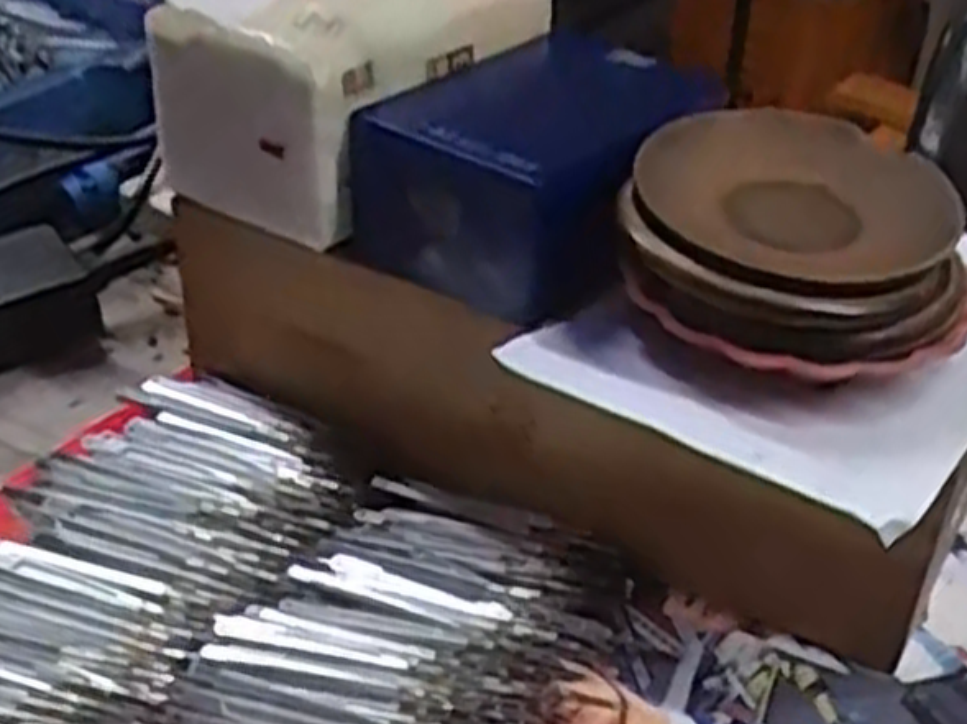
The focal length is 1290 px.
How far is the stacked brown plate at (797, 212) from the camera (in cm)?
47.7
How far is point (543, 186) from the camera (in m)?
0.495
